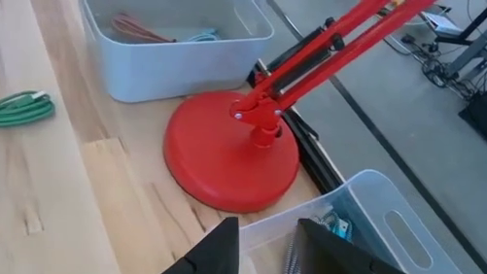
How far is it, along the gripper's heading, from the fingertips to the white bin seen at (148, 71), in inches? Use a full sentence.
Only counting the approach direction, the white bin seen at (148, 71) is forward of the fingertip plane by 9.4 in.
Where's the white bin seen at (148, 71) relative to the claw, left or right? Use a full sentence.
To bring the tool in line with the white bin seen at (148, 71), nudge it left.
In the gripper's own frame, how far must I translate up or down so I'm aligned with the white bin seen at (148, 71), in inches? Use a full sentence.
The up/down offset of the white bin seen at (148, 71) from the tool axis, in the gripper frame, is 1.7 in up.
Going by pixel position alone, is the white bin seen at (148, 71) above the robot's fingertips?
Yes.
